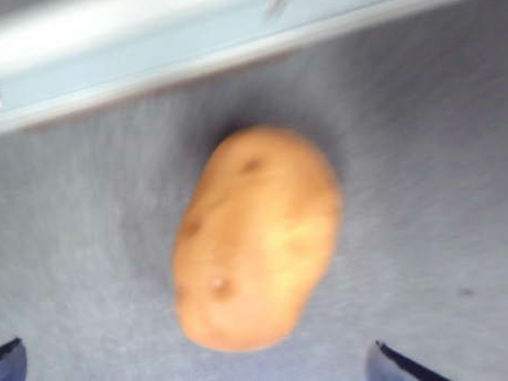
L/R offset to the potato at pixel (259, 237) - Right 2.1 cm
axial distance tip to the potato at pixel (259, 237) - 6.5 cm
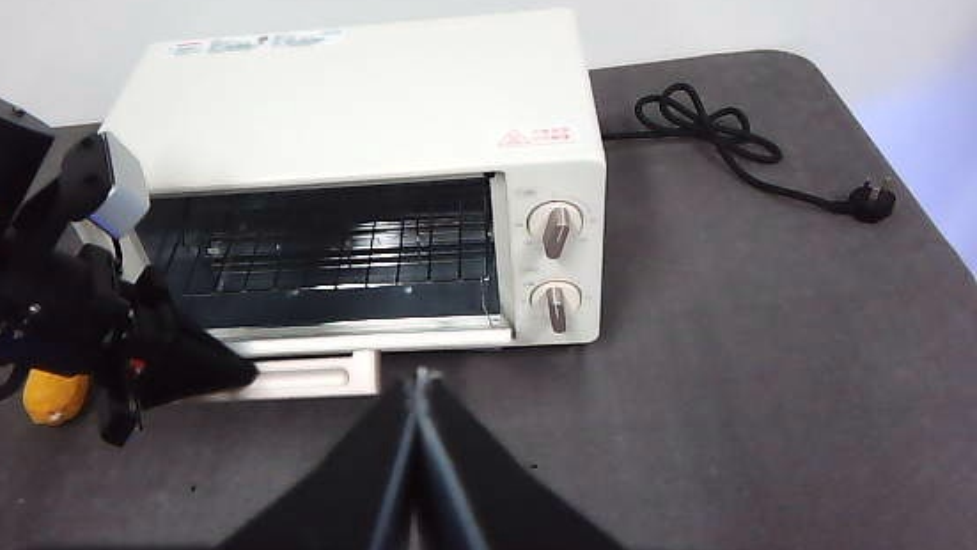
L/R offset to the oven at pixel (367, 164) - Left 3.5 cm
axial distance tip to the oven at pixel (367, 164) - 38.3 cm
